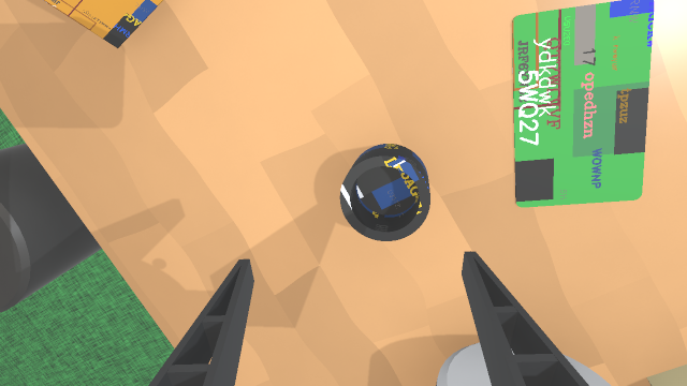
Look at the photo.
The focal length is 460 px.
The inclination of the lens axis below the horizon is 69°.
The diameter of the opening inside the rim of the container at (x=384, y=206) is 3.0cm.
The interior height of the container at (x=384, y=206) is 2.0cm.
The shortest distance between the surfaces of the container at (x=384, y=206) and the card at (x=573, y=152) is 4.0cm.
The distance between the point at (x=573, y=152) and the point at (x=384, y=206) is 8.8cm.
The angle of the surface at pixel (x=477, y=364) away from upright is 0°.
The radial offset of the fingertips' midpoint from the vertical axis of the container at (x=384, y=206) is 0.4cm.
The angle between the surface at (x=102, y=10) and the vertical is 48°.
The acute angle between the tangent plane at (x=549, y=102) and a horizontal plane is 0°.
